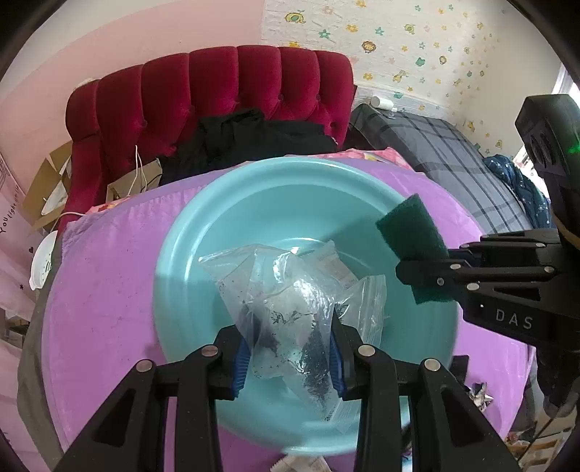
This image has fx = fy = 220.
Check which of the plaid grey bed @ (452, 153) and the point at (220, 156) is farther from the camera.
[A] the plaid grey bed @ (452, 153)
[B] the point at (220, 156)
A
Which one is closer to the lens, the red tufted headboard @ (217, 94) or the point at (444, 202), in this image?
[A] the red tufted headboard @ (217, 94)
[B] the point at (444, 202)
B
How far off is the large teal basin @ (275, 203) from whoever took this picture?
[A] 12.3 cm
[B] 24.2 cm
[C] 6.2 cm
B
